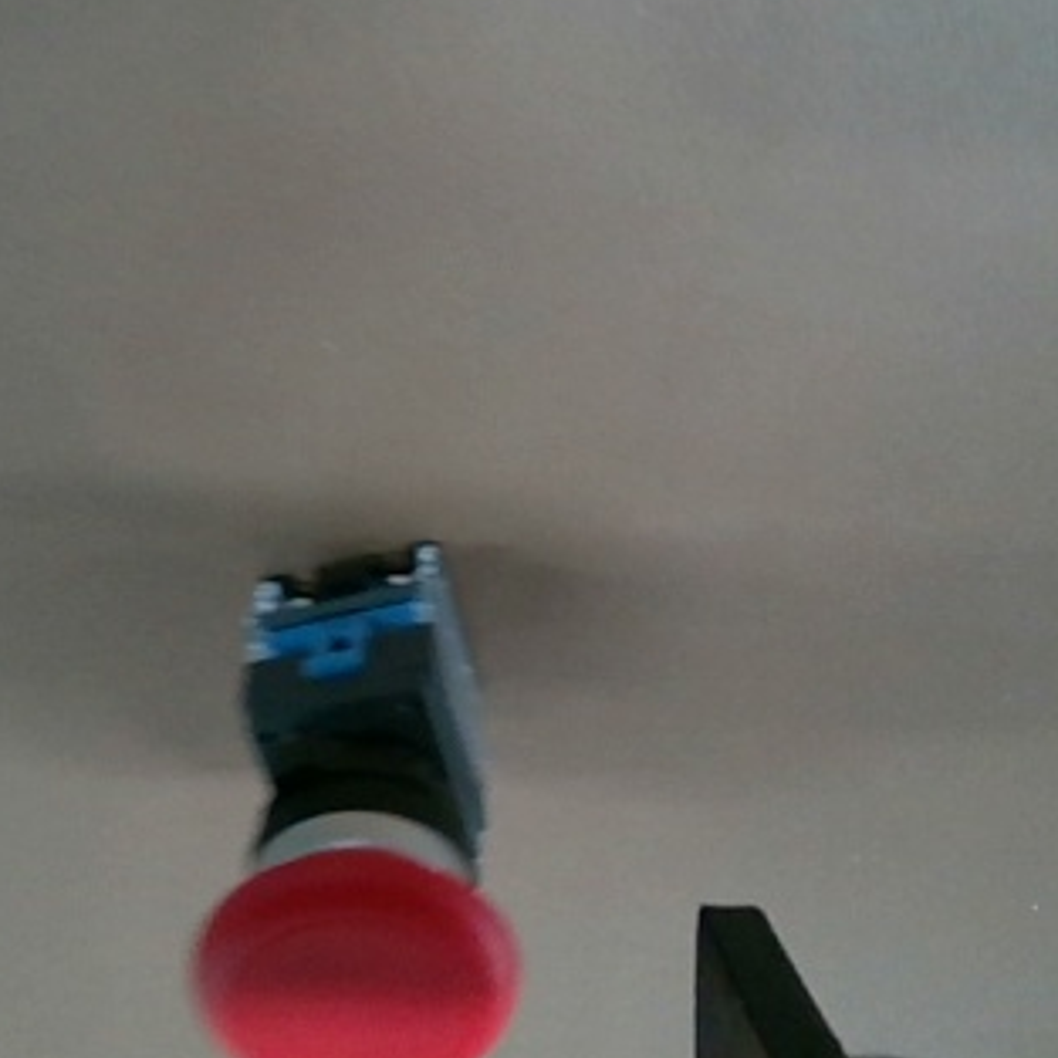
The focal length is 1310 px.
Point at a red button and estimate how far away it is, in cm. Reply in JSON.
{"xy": [356, 971], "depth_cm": 15.1}
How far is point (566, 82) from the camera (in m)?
0.18
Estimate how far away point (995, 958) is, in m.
0.25
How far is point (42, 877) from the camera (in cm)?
24.3
